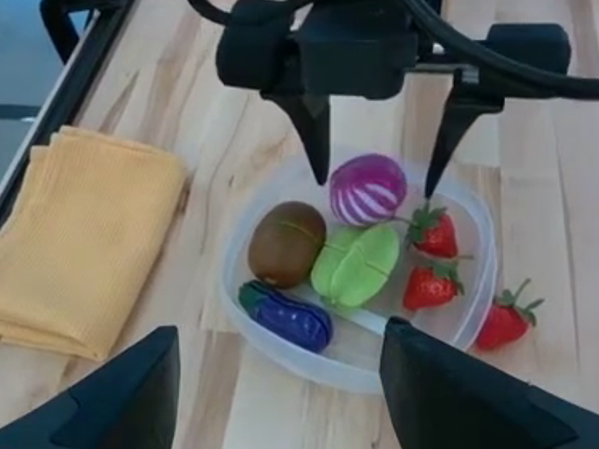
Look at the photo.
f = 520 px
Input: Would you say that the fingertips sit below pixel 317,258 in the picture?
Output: yes
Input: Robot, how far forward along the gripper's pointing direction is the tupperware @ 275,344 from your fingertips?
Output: 7.3 in
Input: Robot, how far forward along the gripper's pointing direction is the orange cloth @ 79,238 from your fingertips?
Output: 11.9 in
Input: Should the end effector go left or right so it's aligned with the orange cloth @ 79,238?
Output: left
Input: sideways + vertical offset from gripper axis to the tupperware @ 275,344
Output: 0.7 in right; 4.1 in down
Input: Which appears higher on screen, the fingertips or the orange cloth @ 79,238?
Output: the orange cloth @ 79,238
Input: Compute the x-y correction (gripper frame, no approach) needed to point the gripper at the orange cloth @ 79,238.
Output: 5.2 in left; 2.9 in down
